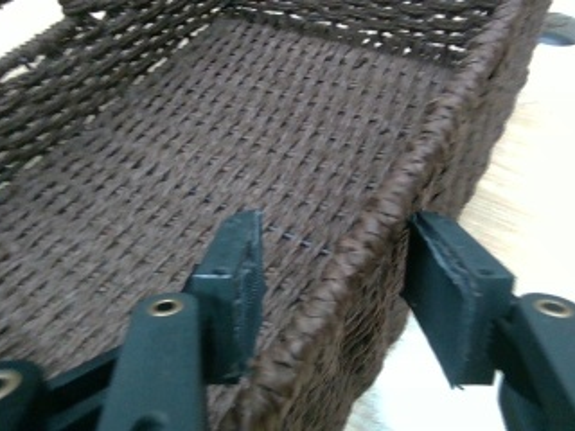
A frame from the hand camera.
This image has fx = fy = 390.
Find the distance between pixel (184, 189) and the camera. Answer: 23.3 centimetres
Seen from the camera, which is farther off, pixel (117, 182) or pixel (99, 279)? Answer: pixel (117, 182)
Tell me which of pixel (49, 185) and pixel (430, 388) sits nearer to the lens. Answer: pixel (430, 388)
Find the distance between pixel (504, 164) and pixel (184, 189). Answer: 19.2 centimetres
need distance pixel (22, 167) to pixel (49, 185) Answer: 2.8 centimetres
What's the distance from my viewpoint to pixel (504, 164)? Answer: 23.0 centimetres
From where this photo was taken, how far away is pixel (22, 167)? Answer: 26.2 centimetres
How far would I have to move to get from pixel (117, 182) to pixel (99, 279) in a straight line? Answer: 6.7 centimetres
